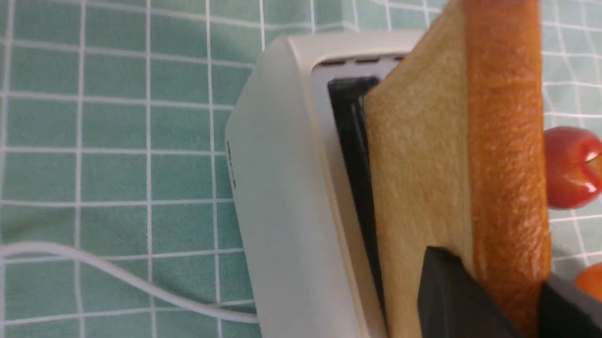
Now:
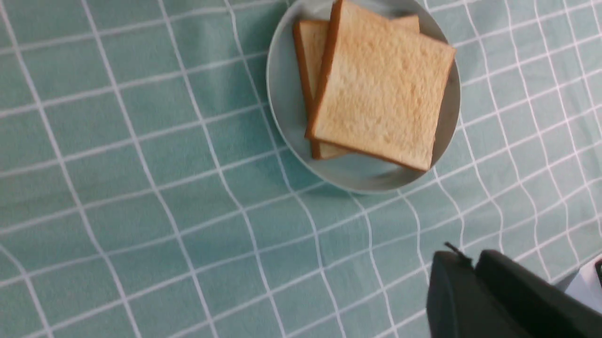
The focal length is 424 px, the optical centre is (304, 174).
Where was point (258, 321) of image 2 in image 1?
out of view
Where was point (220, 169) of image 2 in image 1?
out of view
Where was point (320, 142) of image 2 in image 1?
out of view
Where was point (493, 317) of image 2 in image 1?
on the gripper
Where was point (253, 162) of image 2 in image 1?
out of view
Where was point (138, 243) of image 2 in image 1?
out of view
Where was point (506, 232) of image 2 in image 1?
out of view
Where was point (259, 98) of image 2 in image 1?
out of view
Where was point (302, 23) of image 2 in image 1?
out of view
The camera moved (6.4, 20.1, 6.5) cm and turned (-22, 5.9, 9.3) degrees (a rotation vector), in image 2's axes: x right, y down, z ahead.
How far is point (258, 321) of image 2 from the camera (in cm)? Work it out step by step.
In image 1: out of view, so can't triangulate
Depth ≈ 33.5 cm
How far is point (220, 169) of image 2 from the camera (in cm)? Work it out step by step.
In image 1: out of view, so can't triangulate
Depth ≈ 31.4 cm
